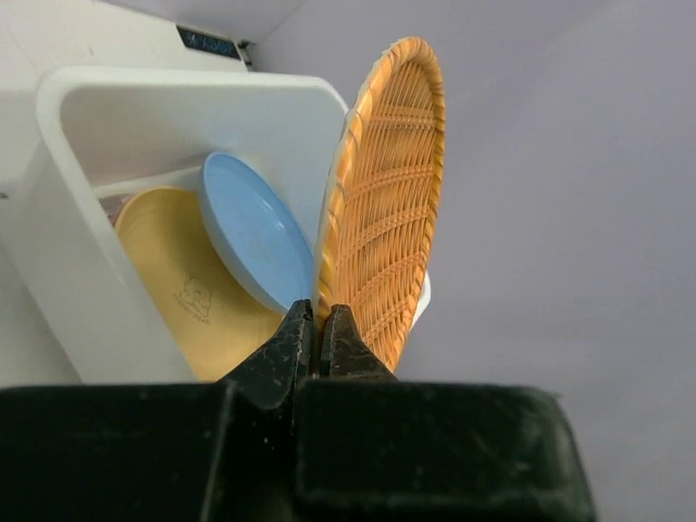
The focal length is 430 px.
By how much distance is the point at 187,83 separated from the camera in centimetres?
29.6

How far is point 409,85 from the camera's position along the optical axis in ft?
0.614

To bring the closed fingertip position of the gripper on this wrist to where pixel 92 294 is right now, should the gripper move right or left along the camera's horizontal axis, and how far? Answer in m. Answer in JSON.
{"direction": "left", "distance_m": 0.136}

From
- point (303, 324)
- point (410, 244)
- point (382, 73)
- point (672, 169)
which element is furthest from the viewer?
point (672, 169)

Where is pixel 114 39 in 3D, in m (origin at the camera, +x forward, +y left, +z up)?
(0.468, 0.250, 0.250)

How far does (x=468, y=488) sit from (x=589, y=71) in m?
0.604

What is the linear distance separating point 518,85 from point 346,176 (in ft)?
1.660

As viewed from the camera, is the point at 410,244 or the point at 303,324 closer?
the point at 303,324

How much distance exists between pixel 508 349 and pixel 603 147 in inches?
11.98

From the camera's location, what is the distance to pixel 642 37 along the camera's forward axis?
470mm

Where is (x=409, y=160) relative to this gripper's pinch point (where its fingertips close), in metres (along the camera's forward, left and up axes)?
(0.073, -0.041, 0.071)

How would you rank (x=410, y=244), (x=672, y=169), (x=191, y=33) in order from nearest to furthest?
(x=410, y=244), (x=672, y=169), (x=191, y=33)

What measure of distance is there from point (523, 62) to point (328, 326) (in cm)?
54.7

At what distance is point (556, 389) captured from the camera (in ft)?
2.028

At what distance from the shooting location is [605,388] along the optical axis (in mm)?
584

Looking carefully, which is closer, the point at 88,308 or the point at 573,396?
the point at 88,308

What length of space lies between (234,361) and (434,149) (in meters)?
0.267

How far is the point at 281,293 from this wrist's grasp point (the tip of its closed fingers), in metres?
0.302

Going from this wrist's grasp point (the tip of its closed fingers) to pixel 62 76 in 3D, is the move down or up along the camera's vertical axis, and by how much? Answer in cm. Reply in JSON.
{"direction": "up", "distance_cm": 11.6}

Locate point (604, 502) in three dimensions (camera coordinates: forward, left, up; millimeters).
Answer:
(631, -395, -355)

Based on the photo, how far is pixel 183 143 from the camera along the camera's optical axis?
387 mm

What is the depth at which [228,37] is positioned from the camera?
658mm

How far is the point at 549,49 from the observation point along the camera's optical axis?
51.4 cm

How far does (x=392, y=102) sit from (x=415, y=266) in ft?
0.374

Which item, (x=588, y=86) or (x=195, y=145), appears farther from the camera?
(x=588, y=86)

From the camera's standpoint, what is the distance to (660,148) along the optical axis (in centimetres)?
48.6

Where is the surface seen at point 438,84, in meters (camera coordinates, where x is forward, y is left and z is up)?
(0.209, -0.049, 0.089)
